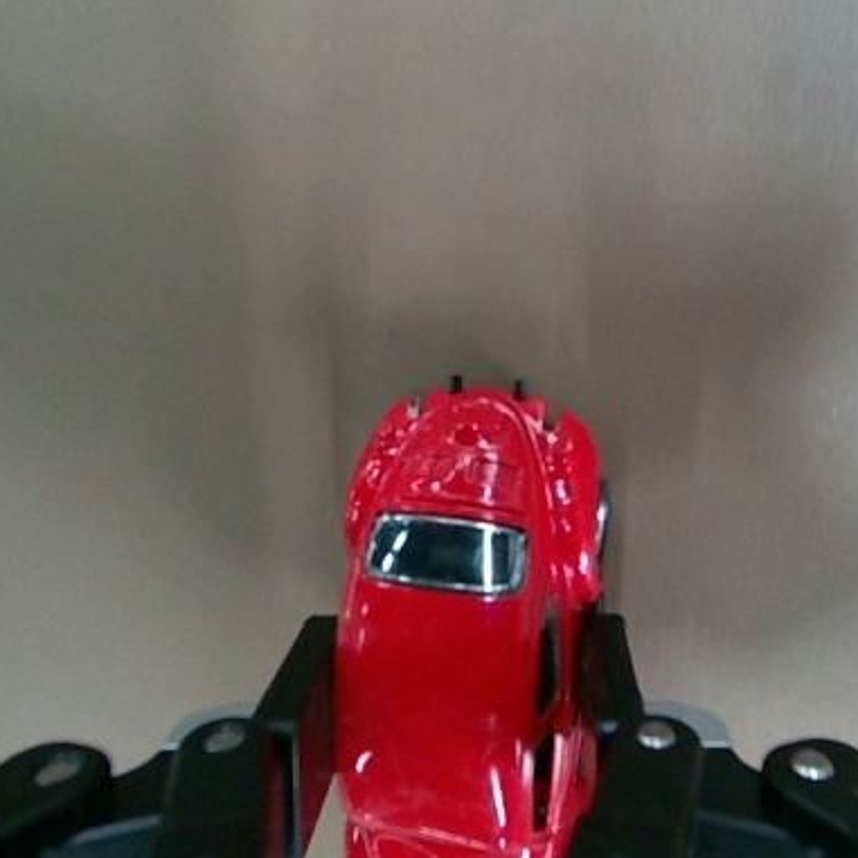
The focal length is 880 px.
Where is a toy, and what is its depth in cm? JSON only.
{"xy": [460, 573], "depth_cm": 13.3}
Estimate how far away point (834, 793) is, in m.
0.101
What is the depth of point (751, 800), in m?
0.109
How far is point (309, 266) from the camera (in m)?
0.171
